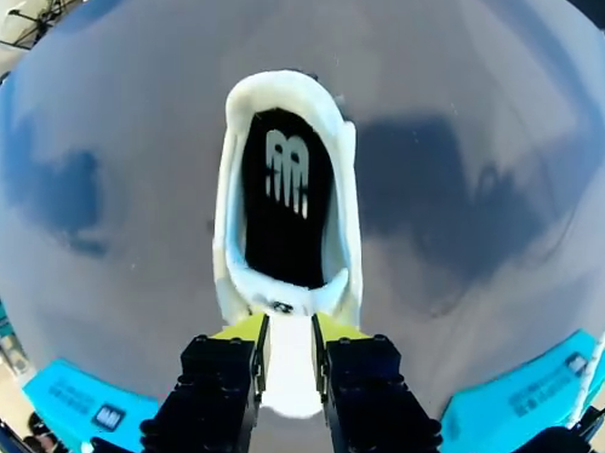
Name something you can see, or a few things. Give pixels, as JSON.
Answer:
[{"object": "black insole", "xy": [287, 202]}]

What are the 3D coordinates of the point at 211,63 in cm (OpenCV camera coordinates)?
(-8.2, -14.9, 19.0)

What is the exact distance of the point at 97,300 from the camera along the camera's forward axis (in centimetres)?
25.4

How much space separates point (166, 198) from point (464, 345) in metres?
0.372

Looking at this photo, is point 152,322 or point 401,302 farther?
point 152,322

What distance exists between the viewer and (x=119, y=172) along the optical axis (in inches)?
8.49

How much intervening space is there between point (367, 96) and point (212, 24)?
0.544 feet

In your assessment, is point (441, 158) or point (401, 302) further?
point (401, 302)

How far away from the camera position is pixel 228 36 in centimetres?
18.3

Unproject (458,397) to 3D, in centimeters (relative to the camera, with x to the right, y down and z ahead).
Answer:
(22.7, 24.8, 25.5)

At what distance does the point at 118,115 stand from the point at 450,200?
345 millimetres

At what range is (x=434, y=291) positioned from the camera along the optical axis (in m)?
0.227

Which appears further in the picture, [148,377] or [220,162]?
[148,377]

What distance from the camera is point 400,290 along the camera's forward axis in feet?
0.749

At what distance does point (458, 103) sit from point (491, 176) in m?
0.078

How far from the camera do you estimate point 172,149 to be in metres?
0.209

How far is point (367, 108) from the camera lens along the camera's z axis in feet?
0.639

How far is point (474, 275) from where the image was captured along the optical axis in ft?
0.731
